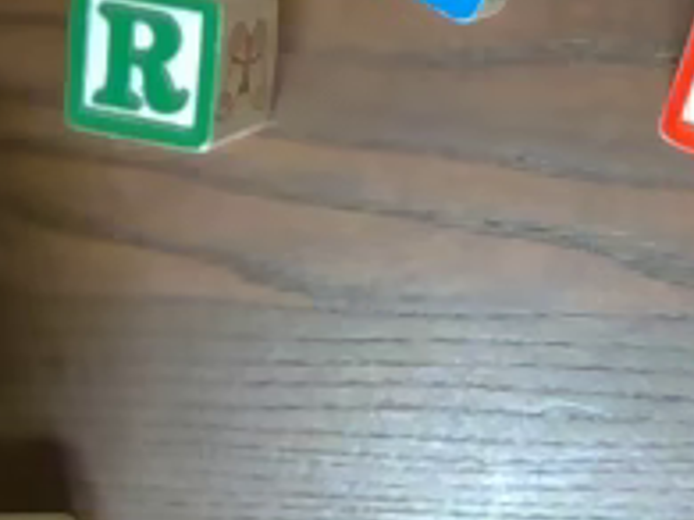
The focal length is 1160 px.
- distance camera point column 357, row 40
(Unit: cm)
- Somewhere near 24.6 centimetres.
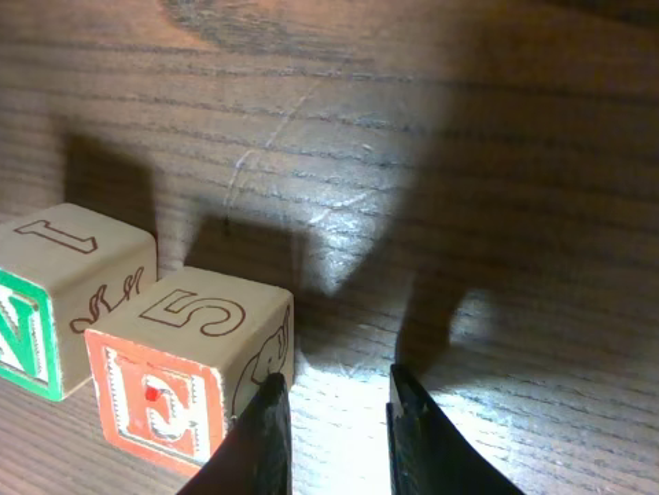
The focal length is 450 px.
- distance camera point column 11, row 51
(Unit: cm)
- Somewhere near 10.3 centimetres.
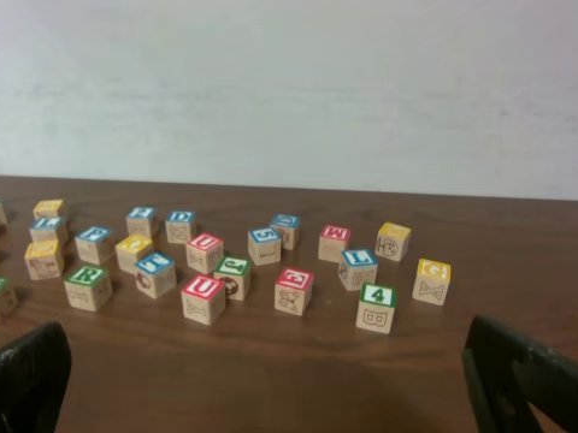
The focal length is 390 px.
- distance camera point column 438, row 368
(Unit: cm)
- Somewhere near 32.5 centimetres.
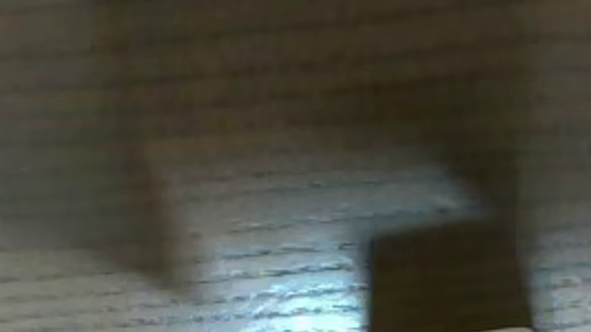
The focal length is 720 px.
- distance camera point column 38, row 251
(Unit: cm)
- Somewhere near 11.8 centimetres.
